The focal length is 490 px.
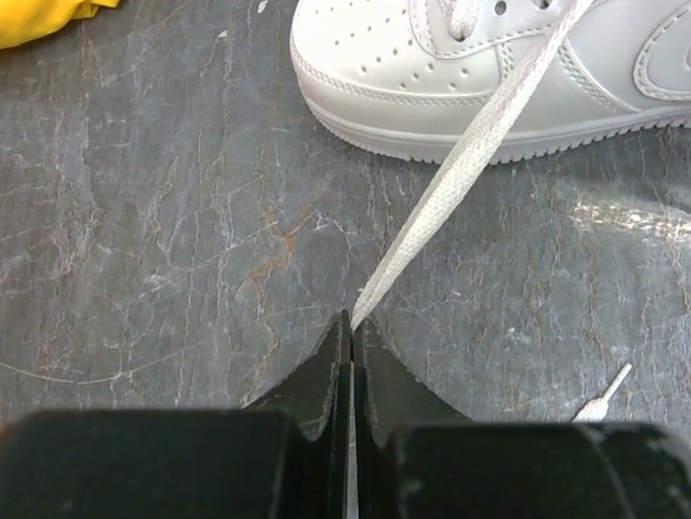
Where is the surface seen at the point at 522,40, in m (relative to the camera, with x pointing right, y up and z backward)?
(0.055, 0.068, -0.151)

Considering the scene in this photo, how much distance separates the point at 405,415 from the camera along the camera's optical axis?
0.077 meters

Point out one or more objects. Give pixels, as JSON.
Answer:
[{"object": "flat white lace", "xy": [477, 161]}]

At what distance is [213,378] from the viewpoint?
0.254m

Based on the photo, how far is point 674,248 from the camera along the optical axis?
0.622 feet

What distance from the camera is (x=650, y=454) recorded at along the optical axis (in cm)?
3.2

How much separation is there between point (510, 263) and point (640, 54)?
95 millimetres

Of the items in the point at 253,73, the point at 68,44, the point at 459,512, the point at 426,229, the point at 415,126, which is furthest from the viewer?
the point at 68,44

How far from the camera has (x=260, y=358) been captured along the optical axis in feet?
0.806

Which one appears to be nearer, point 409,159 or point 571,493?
point 571,493

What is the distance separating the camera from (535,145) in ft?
0.643

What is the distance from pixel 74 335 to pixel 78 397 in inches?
1.38

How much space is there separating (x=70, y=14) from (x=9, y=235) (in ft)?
0.468

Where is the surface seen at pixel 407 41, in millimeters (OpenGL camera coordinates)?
(22, 77, -172)

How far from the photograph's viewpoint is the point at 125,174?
29.0cm

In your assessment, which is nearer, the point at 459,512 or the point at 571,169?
the point at 459,512

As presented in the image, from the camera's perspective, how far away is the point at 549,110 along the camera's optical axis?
17.0 cm

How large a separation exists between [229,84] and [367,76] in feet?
0.381
